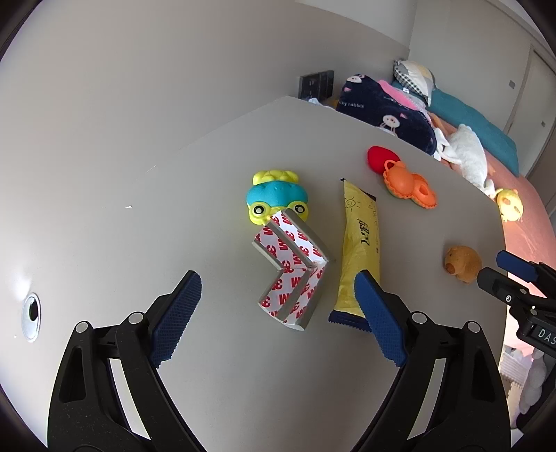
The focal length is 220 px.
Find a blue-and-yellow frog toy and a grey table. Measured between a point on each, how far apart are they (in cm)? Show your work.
Blue-and-yellow frog toy: pixel (276, 199), depth ≈ 17.9 cm
Grey table: pixel (114, 244), depth ≈ 17.2 cm
Offset in the image plane ≈ 17.1 cm
Depth offset = 17.9 − 17.2 = 0.7 cm
Distance = √(offset in the image plane² + depth offset²) = √(17.1² + 0.7²) = 17.1 cm
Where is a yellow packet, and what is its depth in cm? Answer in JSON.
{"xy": [360, 244], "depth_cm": 15.5}
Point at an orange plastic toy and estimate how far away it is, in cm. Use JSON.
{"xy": [408, 184], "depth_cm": 20.8}
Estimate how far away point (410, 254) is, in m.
0.181
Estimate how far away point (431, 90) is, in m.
1.163
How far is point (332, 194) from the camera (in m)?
0.224
